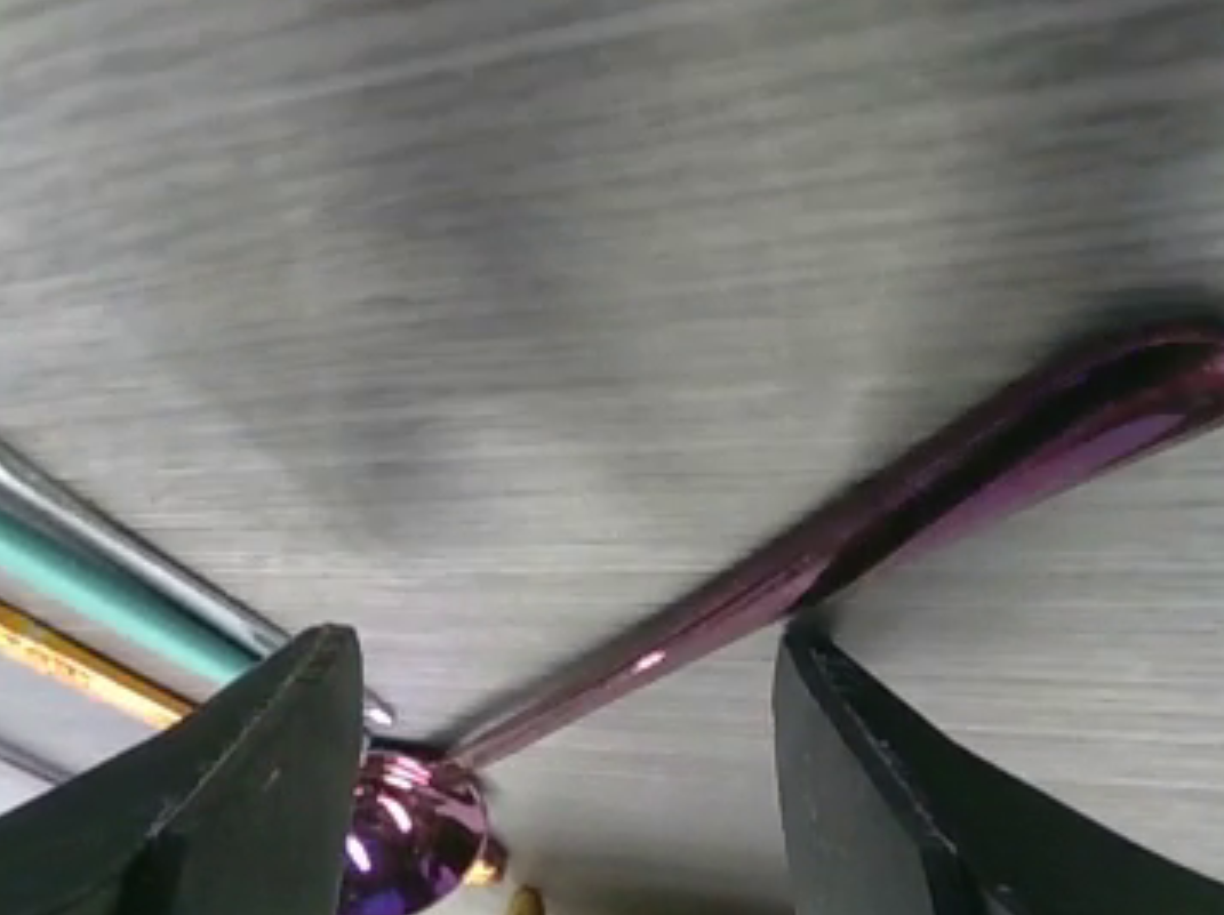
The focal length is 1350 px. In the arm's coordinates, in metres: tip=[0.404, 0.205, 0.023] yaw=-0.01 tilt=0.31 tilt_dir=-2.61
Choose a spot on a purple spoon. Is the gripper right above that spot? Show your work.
Purple spoon: pixel (1136, 395)
Where the gripper would land: (576, 601)
Gap right in the image: about 0.040 m
Gap up in the image: about 0.060 m
Image right, in the arm's axes = (cos(yaw), sin(yaw)) = (cos(-0.01), sin(-0.01)) = (1.000, -0.010)
Image up, in the arm's axes = (-sin(yaw), cos(yaw)) = (0.010, 1.000)
Move = gap right * image right + gap up * image up = 0.040 * (1.000, -0.010) + 0.060 * (0.010, 1.000) = (0.041, 0.060) m
Goal = tip + move = (0.404, 0.205) + (0.041, 0.060) = (0.445, 0.265) m
Distance to move = sqrt(0.041^2 + 0.060^2) = 0.073 m
Lined up (within 0.02 m)? 0.073 >= 0.02, so no
